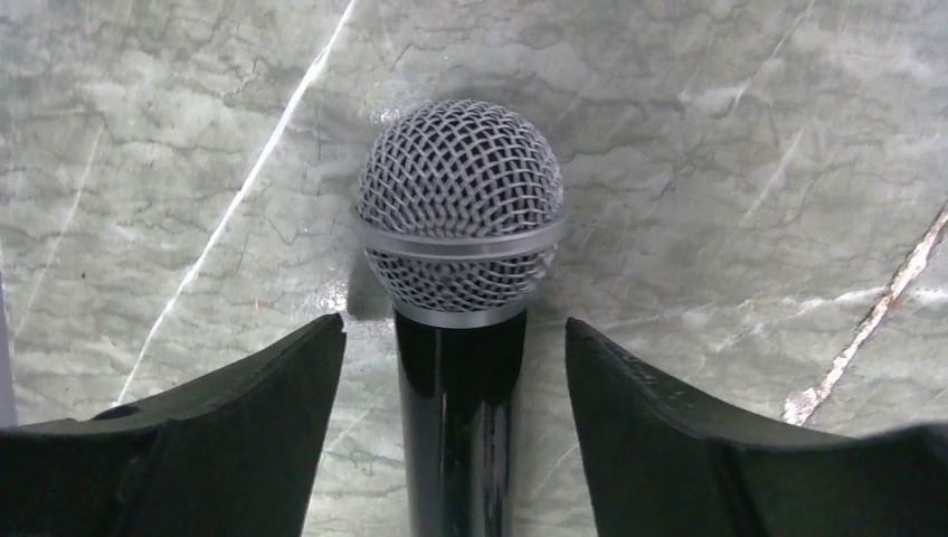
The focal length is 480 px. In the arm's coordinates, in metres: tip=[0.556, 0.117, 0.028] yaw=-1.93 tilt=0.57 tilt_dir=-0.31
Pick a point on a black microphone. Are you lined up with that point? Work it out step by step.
Black microphone: pixel (458, 218)
Where the gripper would land: (453, 328)
Error right in the picture ≈ 0.004 m
Error up in the picture ≈ 0.041 m
Picture right, in the arm's axes = (cos(yaw), sin(yaw)) = (cos(-1.93), sin(-1.93)) = (-0.352, -0.936)
Picture up, in the arm's axes = (-sin(yaw), cos(yaw)) = (0.936, -0.352)
Move = error right × picture right + error up × picture up = 0.004 × (-0.352, -0.936) + 0.041 × (0.936, -0.352) = (0.037, -0.018) m
Target = tip + move = (0.556, 0.117) + (0.037, -0.018) = (0.593, 0.099) m
Length of the move = √(0.037² + (-0.018)²) = 0.041 m
Lined up (within 0.02 m)? 0.041 ≥ 0.02, so no
